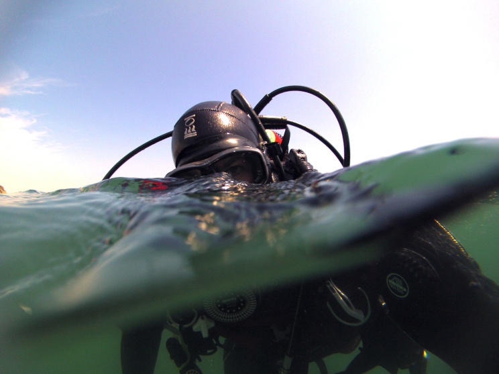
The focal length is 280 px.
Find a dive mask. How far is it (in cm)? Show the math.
Pixel: (229, 164)
Edge pixels: (167, 175), (266, 163)
Size in the image = √((266 - 167)² + (175 - 163)²) = 100 px
Real size ≈ 16.5 cm
Distance = focal length × real size / size in the image = 280 × 16.5 / 100 = 46.2 cm
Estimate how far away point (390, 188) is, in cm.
26.5
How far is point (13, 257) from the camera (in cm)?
31.2
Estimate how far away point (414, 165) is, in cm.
27.0
